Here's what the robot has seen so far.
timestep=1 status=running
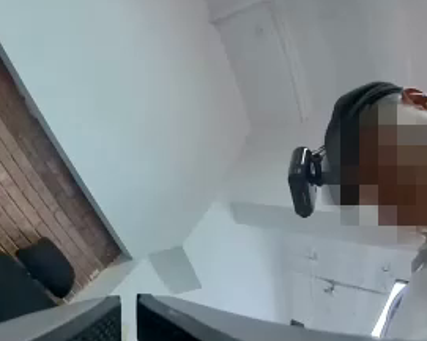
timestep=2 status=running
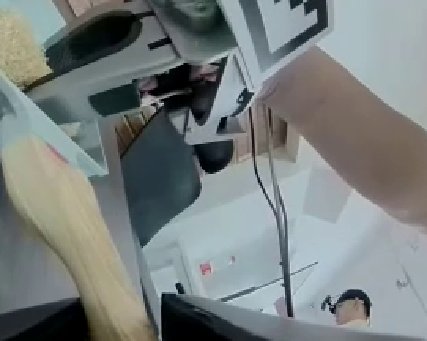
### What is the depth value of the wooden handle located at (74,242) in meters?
Measured from the camera, the wooden handle located at (74,242) is 0.07 m away.

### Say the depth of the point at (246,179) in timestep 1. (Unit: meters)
Measured from the camera, the point at (246,179) in timestep 1 is 1.83 m away.

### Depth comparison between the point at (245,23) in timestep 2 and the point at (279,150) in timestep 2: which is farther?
When the point at (245,23) in timestep 2 and the point at (279,150) in timestep 2 are compared by camera distance, the farther is the point at (279,150) in timestep 2.

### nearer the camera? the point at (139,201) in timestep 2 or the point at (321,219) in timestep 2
Checking the point at (139,201) in timestep 2 against the point at (321,219) in timestep 2, the one with less depth is the point at (139,201) in timestep 2.

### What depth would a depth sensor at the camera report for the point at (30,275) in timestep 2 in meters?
The point at (30,275) in timestep 2 appears at a camera distance of 0.09 m.

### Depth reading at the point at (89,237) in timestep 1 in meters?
The point at (89,237) in timestep 1 has a depth from the camera of 1.14 m.

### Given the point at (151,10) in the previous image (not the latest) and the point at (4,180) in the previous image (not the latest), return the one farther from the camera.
Out of the point at (151,10) in the previous image (not the latest) and the point at (4,180) in the previous image (not the latest), the one further from the camera is the point at (151,10) in the previous image (not the latest).

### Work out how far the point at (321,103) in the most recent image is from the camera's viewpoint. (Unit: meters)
The depth at the point at (321,103) in the most recent image is 0.21 m.

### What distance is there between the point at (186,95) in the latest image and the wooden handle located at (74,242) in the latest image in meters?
The direct distance between the point at (186,95) in the latest image and the wooden handle located at (74,242) in the latest image works out to 0.12 m.

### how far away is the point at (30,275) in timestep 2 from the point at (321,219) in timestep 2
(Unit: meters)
Straight-line distance, the point at (321,219) in timestep 2 to the point at (30,275) in timestep 2: 1.57 m.

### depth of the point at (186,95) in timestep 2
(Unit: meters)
The picture puts the point at (186,95) in timestep 2 at a depth of 0.16 m.

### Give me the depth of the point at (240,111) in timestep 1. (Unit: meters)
The estimated depth of the point at (240,111) in timestep 1 from the camera is 2.19 m.

